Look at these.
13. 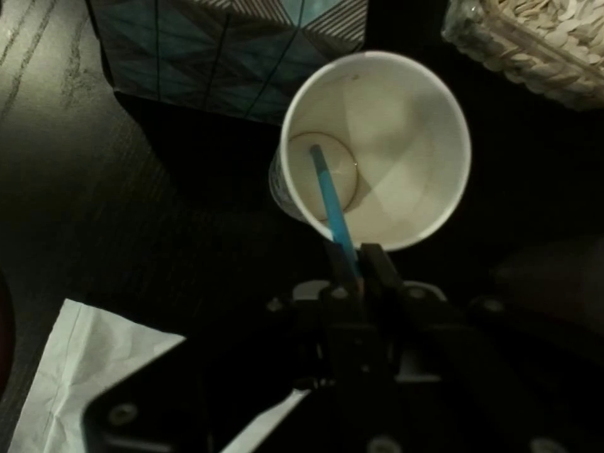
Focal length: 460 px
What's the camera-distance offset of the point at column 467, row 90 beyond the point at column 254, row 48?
approximately 158 mm

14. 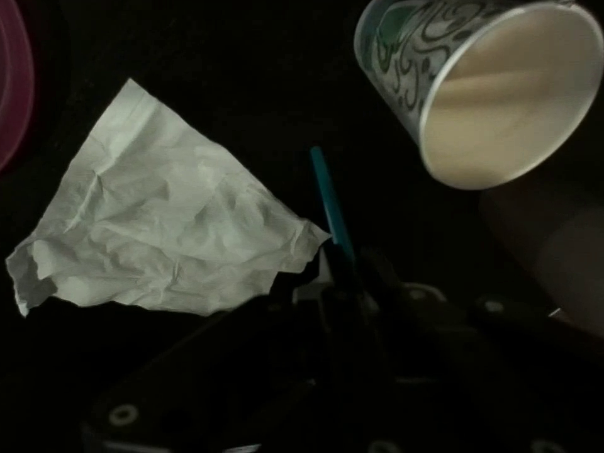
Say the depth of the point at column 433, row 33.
approximately 208 mm

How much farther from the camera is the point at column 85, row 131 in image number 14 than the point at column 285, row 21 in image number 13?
88 mm

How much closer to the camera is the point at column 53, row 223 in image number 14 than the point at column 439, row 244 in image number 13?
73 mm

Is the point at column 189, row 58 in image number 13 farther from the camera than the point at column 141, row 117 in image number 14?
nope

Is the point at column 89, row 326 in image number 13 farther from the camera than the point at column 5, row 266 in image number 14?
nope

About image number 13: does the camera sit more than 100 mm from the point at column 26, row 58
yep

